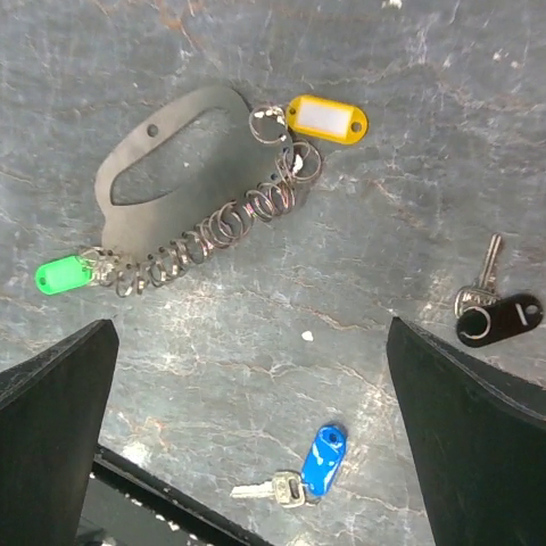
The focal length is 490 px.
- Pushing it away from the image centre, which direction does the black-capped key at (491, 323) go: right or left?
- Right.
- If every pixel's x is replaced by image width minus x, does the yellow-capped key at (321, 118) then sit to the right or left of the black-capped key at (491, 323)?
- Right.
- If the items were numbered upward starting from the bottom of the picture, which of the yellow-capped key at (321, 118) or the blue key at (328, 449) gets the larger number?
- The yellow-capped key.
